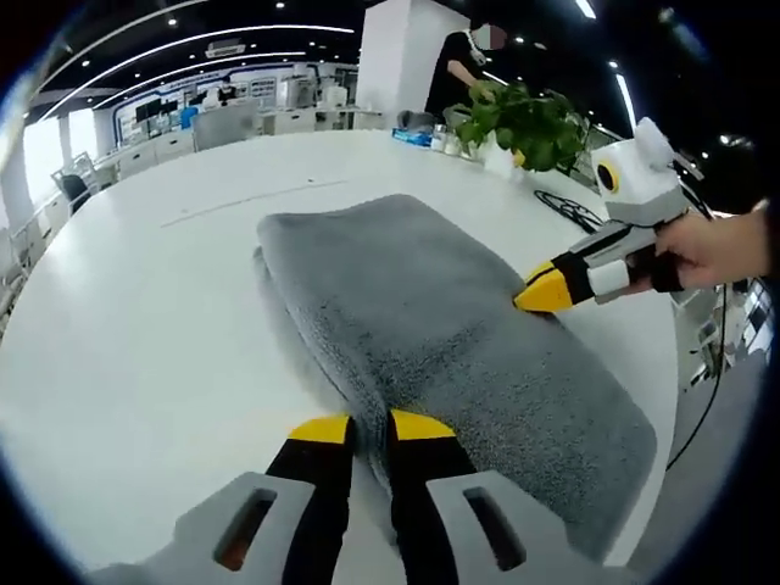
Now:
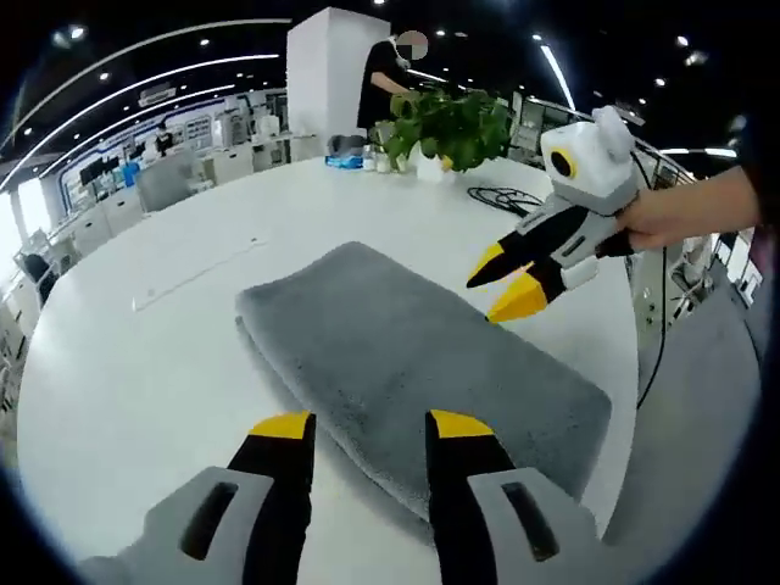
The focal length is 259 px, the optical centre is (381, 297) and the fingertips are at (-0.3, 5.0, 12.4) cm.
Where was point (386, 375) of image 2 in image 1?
[425, 346]
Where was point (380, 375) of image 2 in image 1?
[417, 344]
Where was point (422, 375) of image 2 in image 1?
[468, 358]
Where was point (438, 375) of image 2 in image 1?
[486, 361]
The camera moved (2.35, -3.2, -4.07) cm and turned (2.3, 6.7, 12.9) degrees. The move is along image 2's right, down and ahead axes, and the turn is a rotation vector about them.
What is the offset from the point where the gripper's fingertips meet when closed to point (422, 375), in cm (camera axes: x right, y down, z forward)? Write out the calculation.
Same point in image 1: (468, 358)
Lens distortion: too large to triangulate
Estimated depth: about 19.4 cm
Right of the camera: about 3.2 cm
Down from the camera: about 6.1 cm
From the fingertips = (right, down, depth) - fingertips = (3.2, 6.1, 19.4) - (-0.3, 5.0, 12.4) = (3.5, 1.1, 7.0) cm
Would the fingertips close on that exact spot? no
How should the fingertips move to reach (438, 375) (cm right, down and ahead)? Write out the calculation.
Same point in image 1: (486, 361)
Lens distortion: too large to triangulate
Estimated depth: about 19.5 cm
Right of the camera: about 4.5 cm
Down from the camera: about 6.2 cm
From the fingertips = (right, down, depth) - fingertips = (4.5, 6.2, 19.5) - (-0.3, 5.0, 12.4) = (4.8, 1.2, 7.1) cm
Would the fingertips close on that exact spot? no
